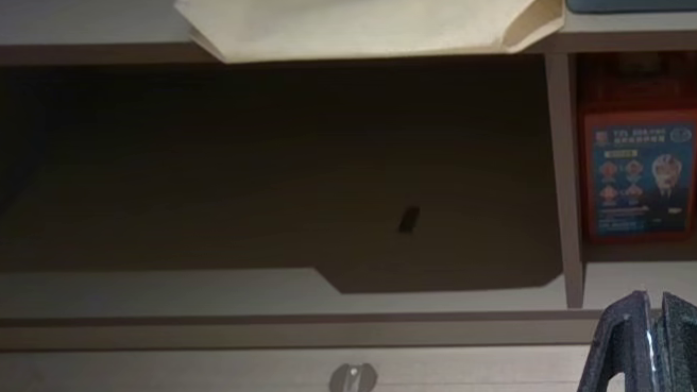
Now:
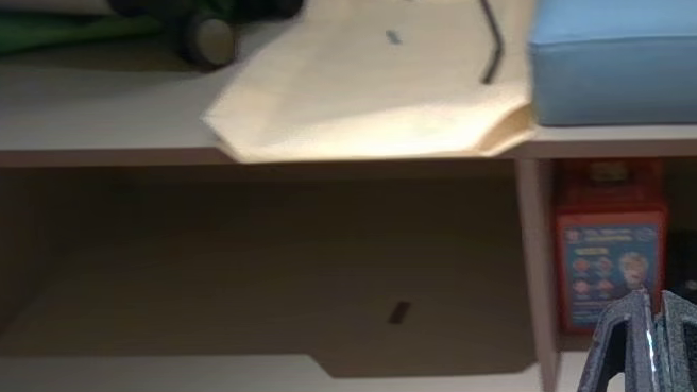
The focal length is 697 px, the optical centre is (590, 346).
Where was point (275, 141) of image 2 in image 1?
[262, 36]
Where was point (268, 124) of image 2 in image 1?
[252, 14]
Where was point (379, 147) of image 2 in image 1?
[386, 41]
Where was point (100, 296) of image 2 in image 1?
[82, 204]
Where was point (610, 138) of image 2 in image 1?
[654, 27]
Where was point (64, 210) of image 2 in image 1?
[30, 106]
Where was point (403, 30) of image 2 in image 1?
out of view
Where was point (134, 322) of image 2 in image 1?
[123, 233]
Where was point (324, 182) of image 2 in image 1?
[316, 69]
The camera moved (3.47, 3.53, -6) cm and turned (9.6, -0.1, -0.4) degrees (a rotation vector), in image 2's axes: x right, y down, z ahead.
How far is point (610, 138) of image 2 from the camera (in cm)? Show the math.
Match in image 1: (654, 27)
Lens distortion: small
Corrected for the turn = (654, 27) rotated by (-9.6, 0.1, 0.4) degrees = (653, 160)
Disparity in x = 653 - 610 = 43 px
Pixels from centre = 653 - 590 = 63 px
Depth = (focal length * move right - pixels from centre * move ahead) / disparity = (697 * 3.47 - 63 * (-6)) / 43 = (2418.59 - (-378)) / 43 = 2796.59 / 43 = 65.0 cm
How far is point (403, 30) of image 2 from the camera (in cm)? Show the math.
Match in image 1: out of view, so can't triangulate
Estimated depth: about 81.7 cm
